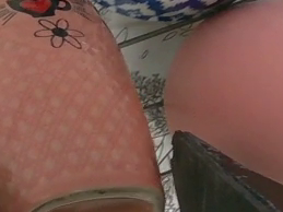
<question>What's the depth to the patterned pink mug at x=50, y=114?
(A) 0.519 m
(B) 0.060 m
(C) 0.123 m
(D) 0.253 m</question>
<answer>(C)</answer>
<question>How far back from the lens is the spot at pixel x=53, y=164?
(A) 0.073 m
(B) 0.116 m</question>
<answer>(B)</answer>
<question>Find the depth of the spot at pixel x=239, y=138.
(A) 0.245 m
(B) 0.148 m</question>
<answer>(B)</answer>
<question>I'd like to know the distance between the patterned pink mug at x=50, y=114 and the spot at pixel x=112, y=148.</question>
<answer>0.018 m.</answer>
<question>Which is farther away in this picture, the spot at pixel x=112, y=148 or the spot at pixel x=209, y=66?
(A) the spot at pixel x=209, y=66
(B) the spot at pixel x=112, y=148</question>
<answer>(A)</answer>
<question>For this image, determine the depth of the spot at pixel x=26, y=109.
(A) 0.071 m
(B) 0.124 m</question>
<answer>(B)</answer>
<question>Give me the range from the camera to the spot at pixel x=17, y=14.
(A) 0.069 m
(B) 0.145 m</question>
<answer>(B)</answer>
